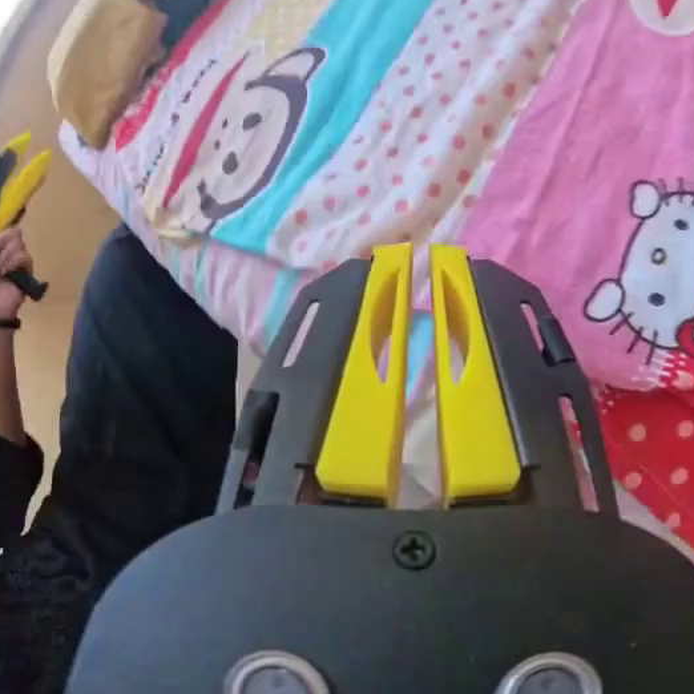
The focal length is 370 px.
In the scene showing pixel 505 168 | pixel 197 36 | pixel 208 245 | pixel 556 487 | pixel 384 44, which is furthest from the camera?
pixel 197 36

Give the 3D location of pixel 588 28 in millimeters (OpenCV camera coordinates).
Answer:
(155, -204, 148)

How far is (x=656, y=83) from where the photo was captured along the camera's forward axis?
0.412ft

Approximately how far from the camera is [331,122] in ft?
0.77

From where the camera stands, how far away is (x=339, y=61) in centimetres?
24.5

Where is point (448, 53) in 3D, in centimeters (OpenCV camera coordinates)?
(6.5, -20.1, 19.8)

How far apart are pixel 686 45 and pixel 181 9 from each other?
669 millimetres

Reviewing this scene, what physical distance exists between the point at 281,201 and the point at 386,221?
3.46 inches

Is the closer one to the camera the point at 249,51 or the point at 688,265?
the point at 688,265

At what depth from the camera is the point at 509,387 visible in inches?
2.88

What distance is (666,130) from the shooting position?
12.4 cm

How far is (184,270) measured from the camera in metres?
0.34

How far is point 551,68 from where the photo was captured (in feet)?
0.53

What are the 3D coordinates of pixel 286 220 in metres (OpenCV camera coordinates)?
(-0.043, -0.084, 0.242)

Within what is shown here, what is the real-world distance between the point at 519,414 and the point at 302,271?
18.6 cm

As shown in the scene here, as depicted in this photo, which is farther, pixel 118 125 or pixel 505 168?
pixel 118 125

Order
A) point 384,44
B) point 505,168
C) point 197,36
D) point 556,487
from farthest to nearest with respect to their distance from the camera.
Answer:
point 197,36 > point 384,44 > point 505,168 > point 556,487

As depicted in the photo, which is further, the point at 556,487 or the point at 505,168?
the point at 505,168

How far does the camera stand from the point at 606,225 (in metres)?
0.14

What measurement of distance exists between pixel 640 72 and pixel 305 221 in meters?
0.24

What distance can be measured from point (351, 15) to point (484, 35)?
0.14 m

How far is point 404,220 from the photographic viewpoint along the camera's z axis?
197 millimetres

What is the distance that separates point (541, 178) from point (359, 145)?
12.0 centimetres
